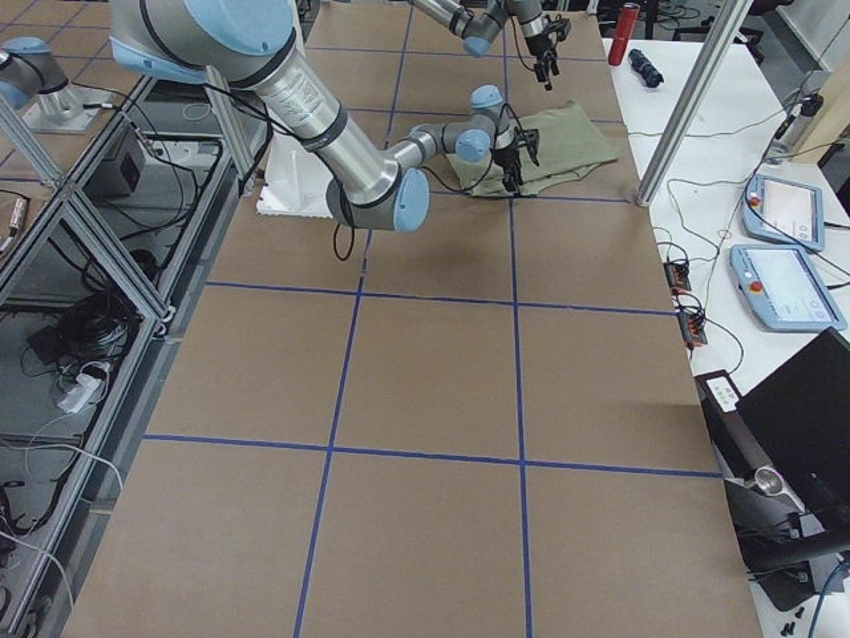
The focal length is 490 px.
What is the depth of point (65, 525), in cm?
165.9
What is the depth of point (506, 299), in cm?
125.4
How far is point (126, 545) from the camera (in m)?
0.918
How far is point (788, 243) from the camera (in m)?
1.467
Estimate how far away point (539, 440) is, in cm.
103.6
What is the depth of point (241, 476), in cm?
99.2
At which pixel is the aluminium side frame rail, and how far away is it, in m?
(67, 580), 1.623 m
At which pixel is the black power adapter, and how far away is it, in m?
(719, 392), 1.142 m
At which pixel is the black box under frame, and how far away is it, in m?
(120, 177), 2.443 m
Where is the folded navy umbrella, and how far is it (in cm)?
(644, 67), 203.0 cm
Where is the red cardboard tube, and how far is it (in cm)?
(627, 21), 195.8 cm
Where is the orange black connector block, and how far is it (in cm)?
(676, 271), 138.1 cm
